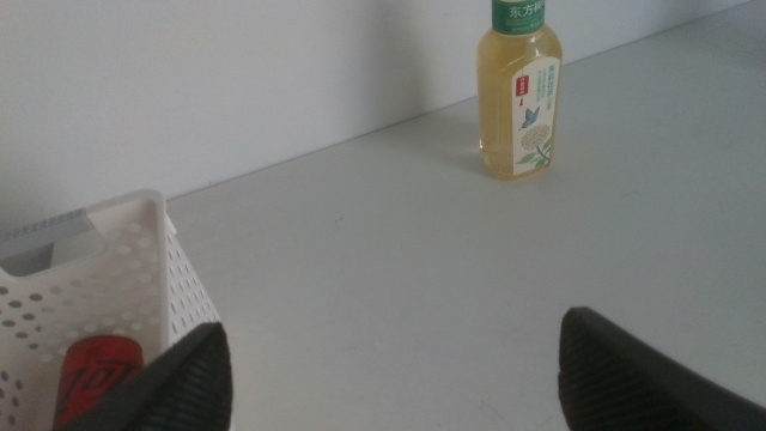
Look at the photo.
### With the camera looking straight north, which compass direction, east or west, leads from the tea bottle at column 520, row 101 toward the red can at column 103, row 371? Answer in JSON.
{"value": "west"}

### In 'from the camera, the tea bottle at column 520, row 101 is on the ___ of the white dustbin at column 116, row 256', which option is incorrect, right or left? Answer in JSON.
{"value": "left"}

